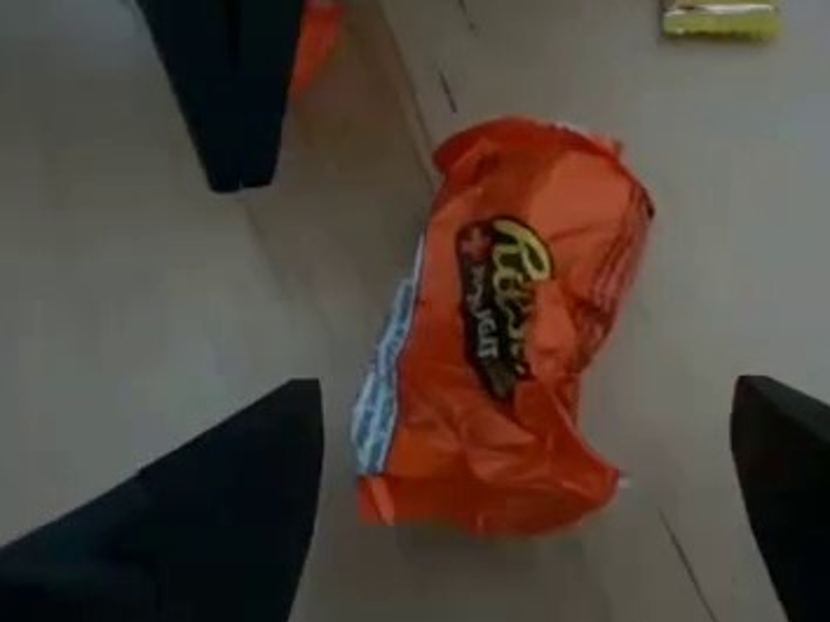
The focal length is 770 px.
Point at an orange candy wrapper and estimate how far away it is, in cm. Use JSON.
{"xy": [481, 461], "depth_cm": 10.1}
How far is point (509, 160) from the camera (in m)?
0.12
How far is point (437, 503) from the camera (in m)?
0.10
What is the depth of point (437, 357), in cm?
10.9
